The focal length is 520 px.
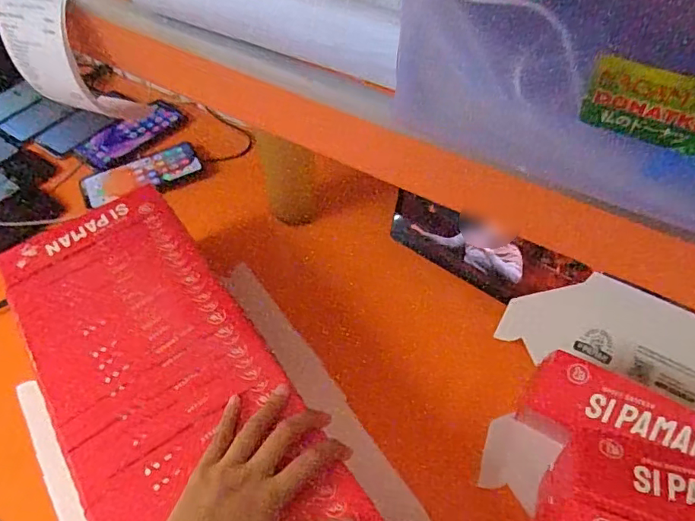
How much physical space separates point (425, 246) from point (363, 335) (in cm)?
13.4

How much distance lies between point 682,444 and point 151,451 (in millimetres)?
423

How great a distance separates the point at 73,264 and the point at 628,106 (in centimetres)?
50.8

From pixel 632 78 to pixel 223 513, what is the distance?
36.3cm

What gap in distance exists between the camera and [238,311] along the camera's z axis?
19.47 inches

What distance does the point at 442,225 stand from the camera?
2.091 feet

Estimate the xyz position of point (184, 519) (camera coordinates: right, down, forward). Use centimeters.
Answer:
(-11.4, 18.1, 36.2)

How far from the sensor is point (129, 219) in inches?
22.21

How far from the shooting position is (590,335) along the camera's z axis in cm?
53.8

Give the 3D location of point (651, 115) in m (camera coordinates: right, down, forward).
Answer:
(0.129, -0.062, 0.220)

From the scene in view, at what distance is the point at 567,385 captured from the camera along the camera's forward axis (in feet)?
1.48

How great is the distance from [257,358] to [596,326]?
34.7 centimetres

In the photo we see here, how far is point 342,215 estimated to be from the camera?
0.69 m

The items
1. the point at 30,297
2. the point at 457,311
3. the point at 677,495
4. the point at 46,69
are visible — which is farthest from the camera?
the point at 457,311

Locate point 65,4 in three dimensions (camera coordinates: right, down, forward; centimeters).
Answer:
(-22.4, -20.4, 41.3)

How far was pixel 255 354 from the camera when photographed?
469 millimetres

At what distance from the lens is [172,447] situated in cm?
41.8

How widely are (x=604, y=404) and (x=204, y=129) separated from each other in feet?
2.14

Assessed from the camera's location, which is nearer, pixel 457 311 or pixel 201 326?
pixel 201 326

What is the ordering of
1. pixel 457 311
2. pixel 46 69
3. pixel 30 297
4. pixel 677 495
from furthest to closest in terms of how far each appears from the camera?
pixel 457 311 > pixel 30 297 > pixel 46 69 > pixel 677 495

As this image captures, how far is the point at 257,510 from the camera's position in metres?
0.38

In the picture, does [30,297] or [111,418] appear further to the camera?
[30,297]

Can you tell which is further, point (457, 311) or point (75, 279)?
point (457, 311)
